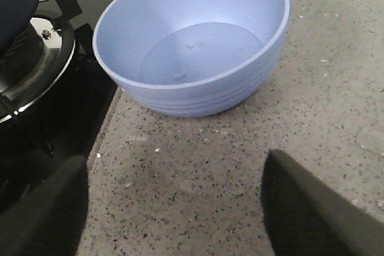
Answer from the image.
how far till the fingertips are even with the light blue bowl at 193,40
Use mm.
242 mm forward.
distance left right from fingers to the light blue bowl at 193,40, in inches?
Roughly 0.7 in right.
